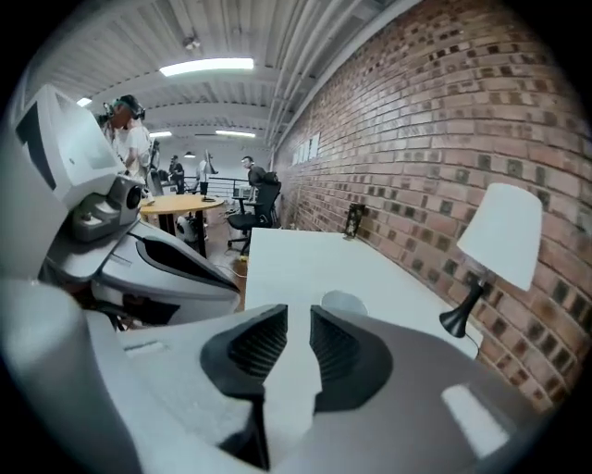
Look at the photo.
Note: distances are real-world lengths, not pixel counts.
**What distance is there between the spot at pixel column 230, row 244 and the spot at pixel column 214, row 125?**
Straight-line distance, the spot at pixel column 230, row 244 to the spot at pixel column 214, row 125: 4.68 m.

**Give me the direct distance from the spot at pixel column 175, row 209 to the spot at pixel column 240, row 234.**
The vector from the spot at pixel column 175, row 209 to the spot at pixel column 240, row 234 has a length of 1.65 m.

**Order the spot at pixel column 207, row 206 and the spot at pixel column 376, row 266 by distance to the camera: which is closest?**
In the depth comparison of the spot at pixel column 207, row 206 and the spot at pixel column 376, row 266, the closer one is the spot at pixel column 376, row 266.

